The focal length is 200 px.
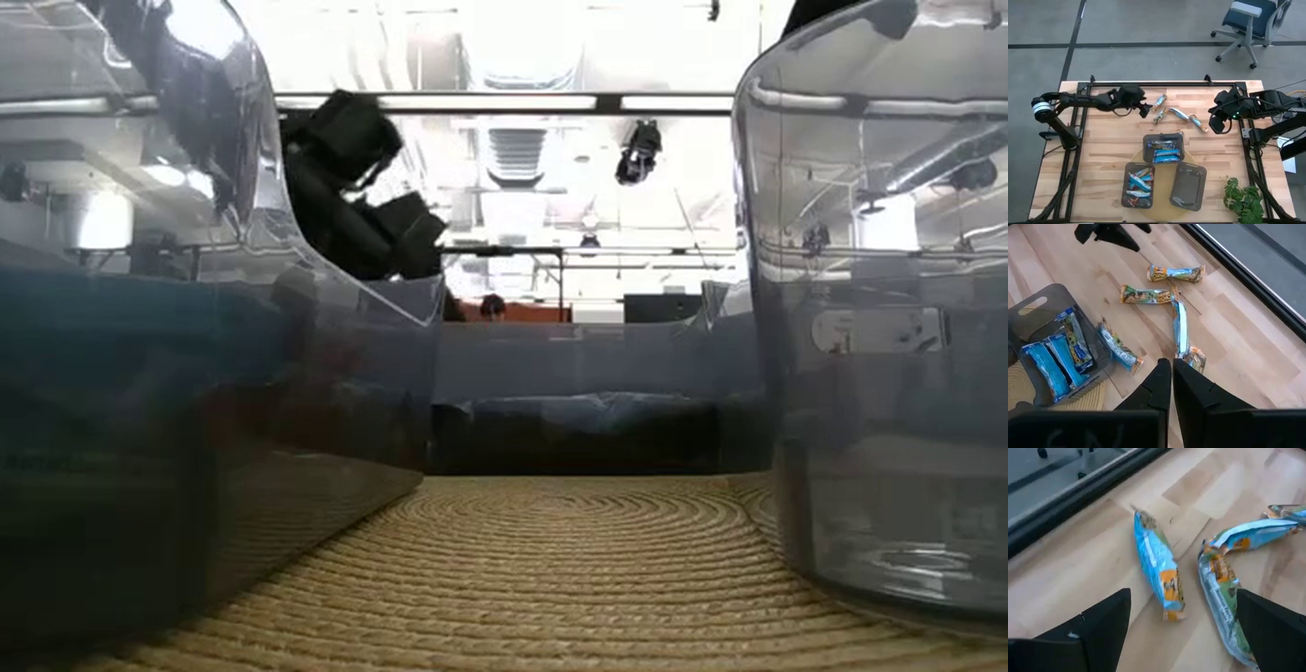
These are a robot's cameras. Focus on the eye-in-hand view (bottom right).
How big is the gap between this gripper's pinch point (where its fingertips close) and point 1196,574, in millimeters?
118

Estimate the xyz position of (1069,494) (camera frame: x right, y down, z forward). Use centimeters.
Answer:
(-10.3, -7.7, 24.0)

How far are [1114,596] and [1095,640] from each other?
0.032 metres

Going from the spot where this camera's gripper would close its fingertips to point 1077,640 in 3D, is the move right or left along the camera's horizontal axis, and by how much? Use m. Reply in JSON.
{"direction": "left", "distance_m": 0.037}

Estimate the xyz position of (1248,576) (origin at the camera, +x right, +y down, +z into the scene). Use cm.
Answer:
(10.7, 1.9, 23.0)

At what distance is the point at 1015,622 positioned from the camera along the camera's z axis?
0.174 metres

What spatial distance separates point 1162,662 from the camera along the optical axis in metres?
0.173

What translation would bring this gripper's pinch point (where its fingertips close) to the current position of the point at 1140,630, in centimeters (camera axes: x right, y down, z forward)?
(-3.0, 4.4, 7.5)

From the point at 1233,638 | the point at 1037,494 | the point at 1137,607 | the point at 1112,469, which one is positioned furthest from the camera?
the point at 1037,494

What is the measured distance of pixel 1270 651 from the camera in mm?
74

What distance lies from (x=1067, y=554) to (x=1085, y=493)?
80mm

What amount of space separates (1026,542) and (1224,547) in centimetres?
20.8

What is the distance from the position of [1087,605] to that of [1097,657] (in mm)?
130

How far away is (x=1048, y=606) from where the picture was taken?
0.605 feet

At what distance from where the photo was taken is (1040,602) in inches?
7.29

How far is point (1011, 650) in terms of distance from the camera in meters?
0.036

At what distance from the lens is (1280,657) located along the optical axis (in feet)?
0.225

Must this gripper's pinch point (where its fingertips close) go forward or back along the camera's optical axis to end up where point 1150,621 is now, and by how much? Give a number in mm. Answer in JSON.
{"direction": "forward", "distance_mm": 81}

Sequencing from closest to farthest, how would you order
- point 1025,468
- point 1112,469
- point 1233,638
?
1. point 1233,638
2. point 1112,469
3. point 1025,468

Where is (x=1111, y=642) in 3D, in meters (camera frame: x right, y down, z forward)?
(-0.018, 0.032, 0.078)

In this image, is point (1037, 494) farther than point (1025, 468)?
No

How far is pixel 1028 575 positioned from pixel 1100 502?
4.68 inches

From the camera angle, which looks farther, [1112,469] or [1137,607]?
[1112,469]

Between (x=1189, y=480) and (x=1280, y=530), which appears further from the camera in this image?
(x=1189, y=480)

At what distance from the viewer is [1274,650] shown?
0.072m

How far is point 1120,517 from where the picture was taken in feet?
0.816

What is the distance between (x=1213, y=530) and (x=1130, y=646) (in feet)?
0.561
